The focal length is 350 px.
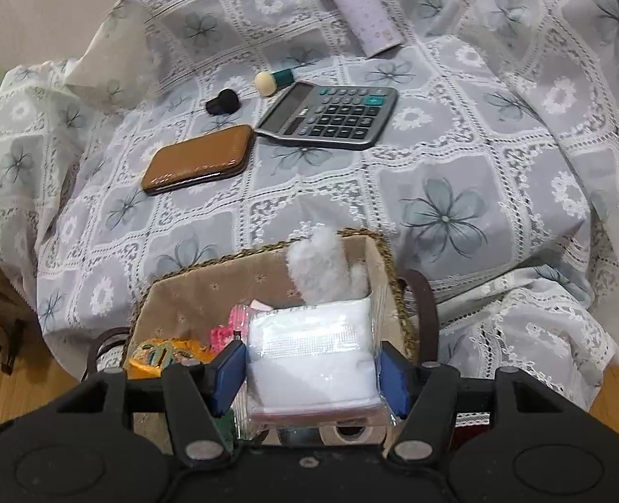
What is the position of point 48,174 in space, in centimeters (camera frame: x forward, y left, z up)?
(47.0, 43.5, 13.1)

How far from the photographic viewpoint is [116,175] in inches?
19.50

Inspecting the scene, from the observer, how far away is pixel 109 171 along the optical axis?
50.6cm

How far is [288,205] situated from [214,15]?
38.8 cm

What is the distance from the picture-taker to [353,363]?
0.401 feet

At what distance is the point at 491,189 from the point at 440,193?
0.146 ft

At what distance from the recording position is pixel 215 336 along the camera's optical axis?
296 millimetres

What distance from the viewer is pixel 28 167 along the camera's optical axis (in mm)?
441

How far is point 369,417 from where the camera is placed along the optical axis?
11.9 centimetres

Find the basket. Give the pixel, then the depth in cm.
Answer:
(187,290), 32.5 cm

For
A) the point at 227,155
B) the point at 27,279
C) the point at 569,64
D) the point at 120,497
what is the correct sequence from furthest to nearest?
the point at 27,279 → the point at 227,155 → the point at 569,64 → the point at 120,497

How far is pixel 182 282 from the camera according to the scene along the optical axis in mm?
320

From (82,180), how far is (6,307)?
44.41 inches

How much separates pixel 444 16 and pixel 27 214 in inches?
28.17

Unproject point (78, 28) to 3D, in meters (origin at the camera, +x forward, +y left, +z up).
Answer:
(0.487, 0.451, 0.437)

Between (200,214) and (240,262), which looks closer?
(240,262)

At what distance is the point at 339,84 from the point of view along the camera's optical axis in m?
0.450

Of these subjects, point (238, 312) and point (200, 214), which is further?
point (200, 214)

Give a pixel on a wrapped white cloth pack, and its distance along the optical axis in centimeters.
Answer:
(312, 357), 12.5 centimeters
